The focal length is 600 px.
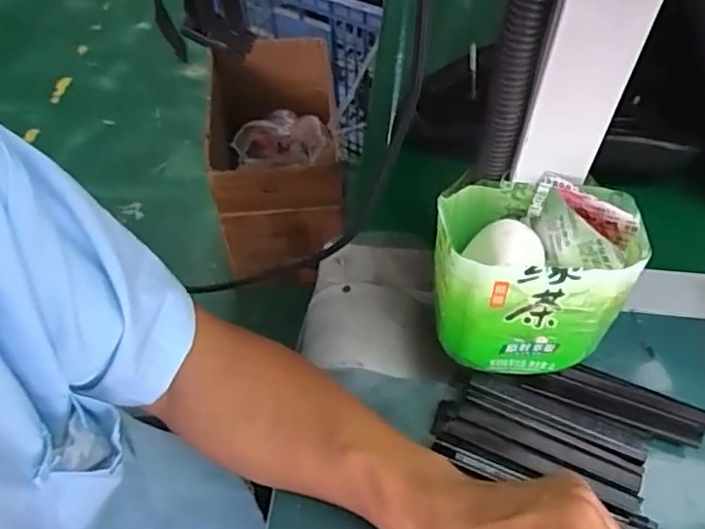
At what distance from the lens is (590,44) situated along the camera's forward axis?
0.278 m

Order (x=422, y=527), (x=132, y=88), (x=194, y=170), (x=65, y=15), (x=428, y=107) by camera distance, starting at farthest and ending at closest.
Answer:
(x=65, y=15) > (x=132, y=88) > (x=194, y=170) > (x=428, y=107) > (x=422, y=527)

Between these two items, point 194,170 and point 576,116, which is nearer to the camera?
point 576,116

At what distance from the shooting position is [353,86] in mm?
1492

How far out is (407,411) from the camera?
1.315 feet

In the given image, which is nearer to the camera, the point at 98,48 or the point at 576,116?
the point at 576,116

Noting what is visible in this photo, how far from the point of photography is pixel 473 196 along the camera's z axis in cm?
36.1

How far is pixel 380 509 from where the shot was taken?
30.1 centimetres

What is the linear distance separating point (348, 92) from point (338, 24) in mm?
183

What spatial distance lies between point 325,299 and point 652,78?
1.226 feet

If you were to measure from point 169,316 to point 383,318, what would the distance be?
15.9cm

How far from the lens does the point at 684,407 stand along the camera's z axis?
0.393m

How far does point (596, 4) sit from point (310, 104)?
45.73 inches

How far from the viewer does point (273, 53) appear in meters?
1.337

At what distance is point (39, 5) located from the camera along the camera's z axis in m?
2.076

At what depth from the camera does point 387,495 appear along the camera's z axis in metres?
0.300

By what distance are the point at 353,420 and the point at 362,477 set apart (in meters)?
0.035

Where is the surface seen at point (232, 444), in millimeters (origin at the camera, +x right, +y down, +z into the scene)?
(-70, 106, 350)

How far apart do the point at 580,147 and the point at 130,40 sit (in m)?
2.044

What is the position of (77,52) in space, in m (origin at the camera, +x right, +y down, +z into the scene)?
(-0.914, -0.705, 1.976)

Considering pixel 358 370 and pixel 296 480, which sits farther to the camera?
pixel 358 370

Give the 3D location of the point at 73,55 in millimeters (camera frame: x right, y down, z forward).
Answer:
(-917, -685, 1956)

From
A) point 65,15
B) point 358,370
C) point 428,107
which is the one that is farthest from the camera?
point 65,15
